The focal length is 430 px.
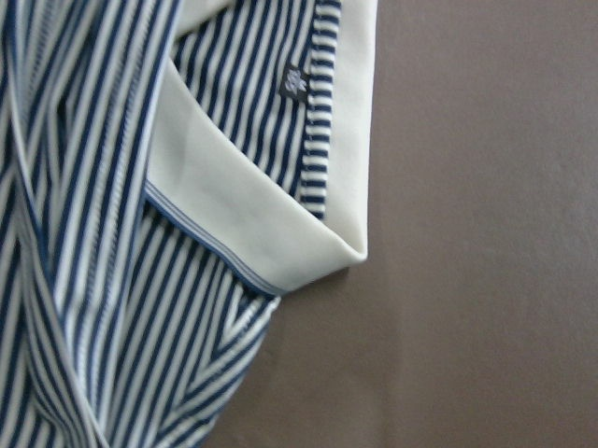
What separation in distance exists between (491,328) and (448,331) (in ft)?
0.072

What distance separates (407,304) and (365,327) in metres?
0.022

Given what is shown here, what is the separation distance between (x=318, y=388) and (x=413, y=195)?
0.318ft

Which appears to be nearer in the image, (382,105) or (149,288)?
(149,288)

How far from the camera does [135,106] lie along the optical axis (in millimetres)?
170

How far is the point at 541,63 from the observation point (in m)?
0.221

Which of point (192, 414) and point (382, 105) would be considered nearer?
point (192, 414)

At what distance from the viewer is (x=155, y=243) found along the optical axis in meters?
0.177

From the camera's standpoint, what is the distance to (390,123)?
0.203 meters

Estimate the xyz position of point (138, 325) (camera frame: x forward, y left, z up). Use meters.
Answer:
(0.172, 0.064, -0.041)

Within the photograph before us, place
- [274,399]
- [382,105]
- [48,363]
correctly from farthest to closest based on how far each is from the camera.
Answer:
[382,105], [274,399], [48,363]

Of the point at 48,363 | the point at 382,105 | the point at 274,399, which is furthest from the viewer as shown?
the point at 382,105

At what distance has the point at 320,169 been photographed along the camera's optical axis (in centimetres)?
18.6

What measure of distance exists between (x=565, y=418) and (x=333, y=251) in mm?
141

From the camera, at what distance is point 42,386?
0.157 meters

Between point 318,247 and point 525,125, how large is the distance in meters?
0.126

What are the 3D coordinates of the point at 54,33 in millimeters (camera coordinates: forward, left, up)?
(171, 97, 75)

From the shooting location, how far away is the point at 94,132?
0.166m

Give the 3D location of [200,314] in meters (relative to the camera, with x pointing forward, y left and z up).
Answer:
(0.175, 0.040, -0.037)

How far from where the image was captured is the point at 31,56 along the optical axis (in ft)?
0.559

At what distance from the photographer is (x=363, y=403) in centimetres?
18.8

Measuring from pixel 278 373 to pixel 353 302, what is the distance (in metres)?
0.044
